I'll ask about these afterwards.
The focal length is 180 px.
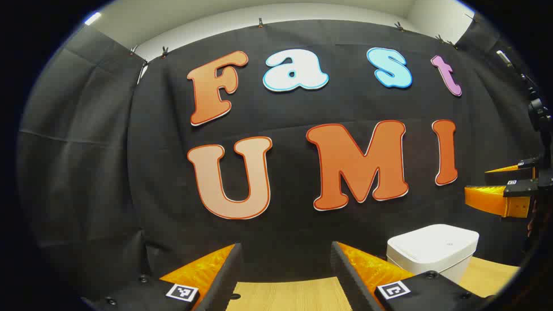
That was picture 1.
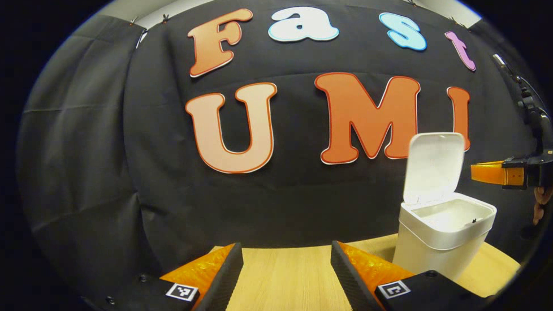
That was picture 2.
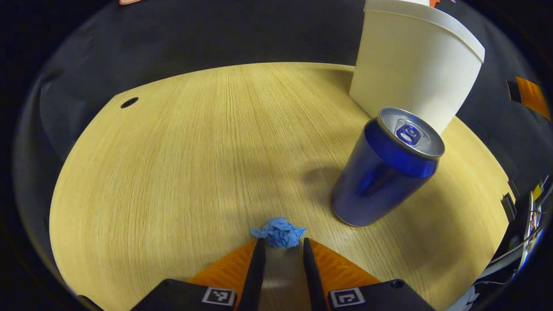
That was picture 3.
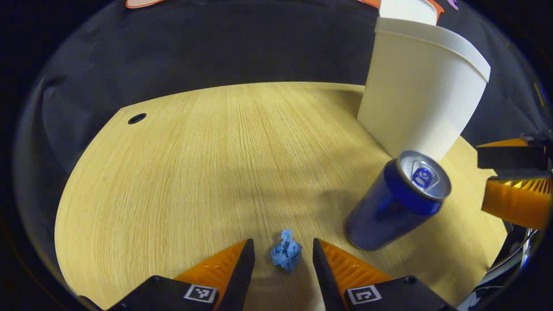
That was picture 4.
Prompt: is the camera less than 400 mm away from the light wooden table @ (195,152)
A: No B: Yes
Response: B

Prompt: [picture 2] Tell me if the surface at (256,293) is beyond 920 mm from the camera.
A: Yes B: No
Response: B

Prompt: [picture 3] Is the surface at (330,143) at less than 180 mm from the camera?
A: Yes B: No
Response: B

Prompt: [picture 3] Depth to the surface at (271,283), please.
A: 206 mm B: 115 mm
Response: B

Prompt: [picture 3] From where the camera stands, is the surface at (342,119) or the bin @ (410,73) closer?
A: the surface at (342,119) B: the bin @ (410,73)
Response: B

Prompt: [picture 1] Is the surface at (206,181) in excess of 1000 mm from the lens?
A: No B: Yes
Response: A

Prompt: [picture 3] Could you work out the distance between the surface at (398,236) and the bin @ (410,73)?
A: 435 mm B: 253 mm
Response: B

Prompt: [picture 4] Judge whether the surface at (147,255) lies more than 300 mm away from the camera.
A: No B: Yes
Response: A

